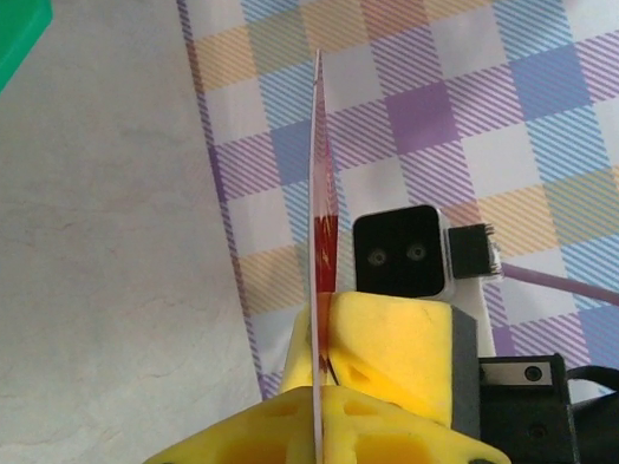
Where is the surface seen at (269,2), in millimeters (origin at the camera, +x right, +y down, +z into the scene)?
(-62, -358, 725)

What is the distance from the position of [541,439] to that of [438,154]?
548 millimetres

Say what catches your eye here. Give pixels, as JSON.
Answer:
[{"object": "card", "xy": [321, 189]}]

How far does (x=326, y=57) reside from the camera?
0.701m

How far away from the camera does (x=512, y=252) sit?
0.625m

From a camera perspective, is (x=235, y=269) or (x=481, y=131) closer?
(x=481, y=131)

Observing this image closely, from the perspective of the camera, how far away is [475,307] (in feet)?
0.655

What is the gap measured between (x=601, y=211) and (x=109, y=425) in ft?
2.037

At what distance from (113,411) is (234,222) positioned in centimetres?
40.3

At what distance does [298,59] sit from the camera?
0.709 meters

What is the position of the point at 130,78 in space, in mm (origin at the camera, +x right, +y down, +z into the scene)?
(-183, -157, 475)

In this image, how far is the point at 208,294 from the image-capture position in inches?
20.95

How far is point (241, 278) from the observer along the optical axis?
697mm

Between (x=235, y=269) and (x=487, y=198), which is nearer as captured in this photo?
(x=487, y=198)

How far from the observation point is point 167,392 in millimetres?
402

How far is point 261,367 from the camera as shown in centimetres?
67.8

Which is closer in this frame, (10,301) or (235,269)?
(10,301)

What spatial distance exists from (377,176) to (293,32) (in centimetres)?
26.2
